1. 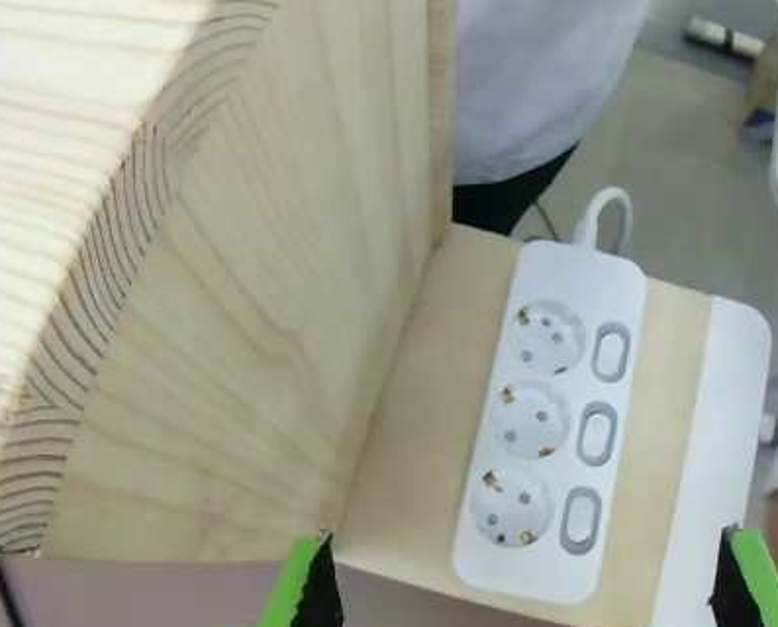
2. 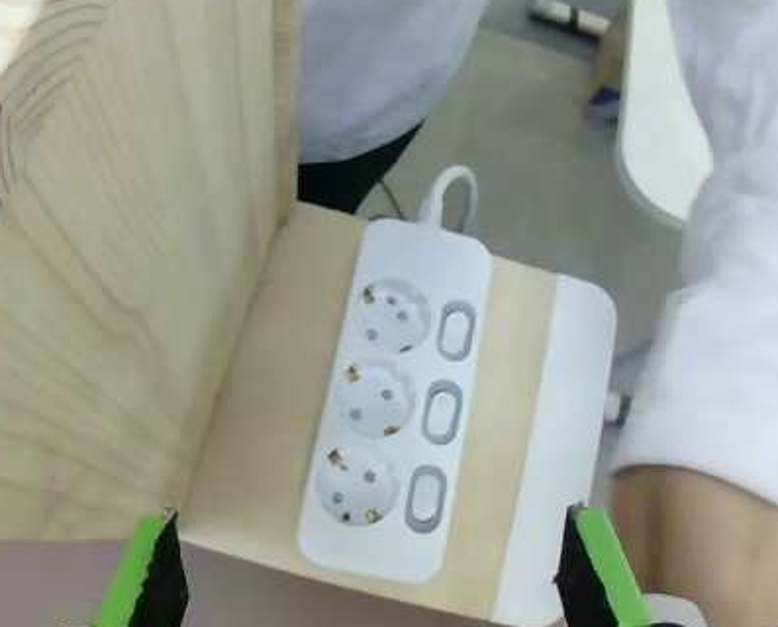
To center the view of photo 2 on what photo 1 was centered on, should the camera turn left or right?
Left
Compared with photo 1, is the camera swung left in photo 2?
No
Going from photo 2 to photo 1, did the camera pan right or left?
Left
